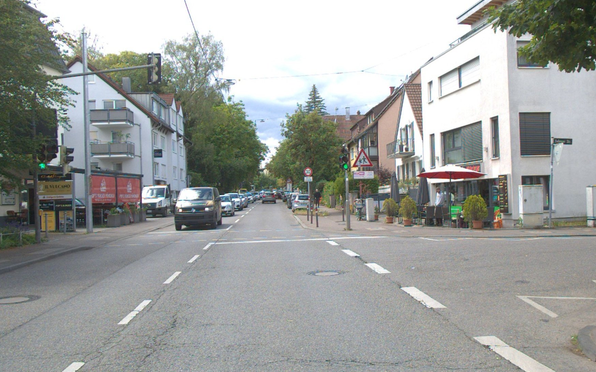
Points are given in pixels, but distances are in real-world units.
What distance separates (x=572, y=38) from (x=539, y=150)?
16453 mm

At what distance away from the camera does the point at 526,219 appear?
64.5 ft

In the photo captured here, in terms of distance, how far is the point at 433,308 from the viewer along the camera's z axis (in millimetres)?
7390

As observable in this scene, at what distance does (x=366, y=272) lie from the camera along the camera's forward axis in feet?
34.8

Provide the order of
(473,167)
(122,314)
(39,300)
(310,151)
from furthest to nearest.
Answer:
1. (310,151)
2. (473,167)
3. (39,300)
4. (122,314)

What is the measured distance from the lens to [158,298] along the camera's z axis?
335 inches

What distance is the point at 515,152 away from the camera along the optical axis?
2182cm

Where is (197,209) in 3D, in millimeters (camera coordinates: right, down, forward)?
(-4603, 1024, 25284)

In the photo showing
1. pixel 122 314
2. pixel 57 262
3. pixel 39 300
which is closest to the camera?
pixel 122 314

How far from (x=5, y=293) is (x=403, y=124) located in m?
36.9

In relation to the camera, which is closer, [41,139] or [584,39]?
[584,39]

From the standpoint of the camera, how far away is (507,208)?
2204 centimetres

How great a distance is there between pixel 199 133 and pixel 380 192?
36.7 m

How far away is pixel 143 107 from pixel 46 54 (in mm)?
34231

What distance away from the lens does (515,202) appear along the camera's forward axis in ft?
71.4

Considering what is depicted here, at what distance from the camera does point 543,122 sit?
22099 mm

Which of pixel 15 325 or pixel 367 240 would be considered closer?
pixel 15 325

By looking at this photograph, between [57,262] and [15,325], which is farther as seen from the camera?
[57,262]

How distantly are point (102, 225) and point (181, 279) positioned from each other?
19.4 meters

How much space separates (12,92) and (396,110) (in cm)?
4140

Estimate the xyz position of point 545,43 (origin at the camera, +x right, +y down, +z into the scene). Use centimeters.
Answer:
(312, -171, 691)

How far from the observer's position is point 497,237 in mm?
17616

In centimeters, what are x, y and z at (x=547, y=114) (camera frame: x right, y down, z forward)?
(1008, -278, 2218)
